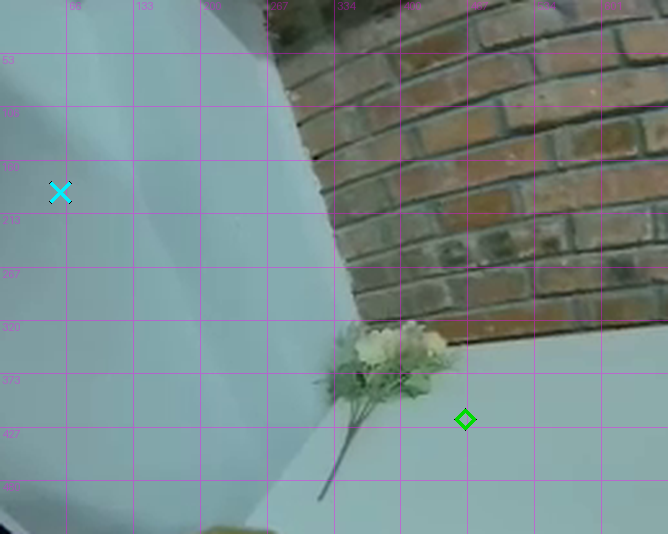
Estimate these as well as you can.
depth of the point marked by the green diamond 0.417 m.
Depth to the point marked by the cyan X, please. 0.462 m.
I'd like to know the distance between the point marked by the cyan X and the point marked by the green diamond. 0.582 m.
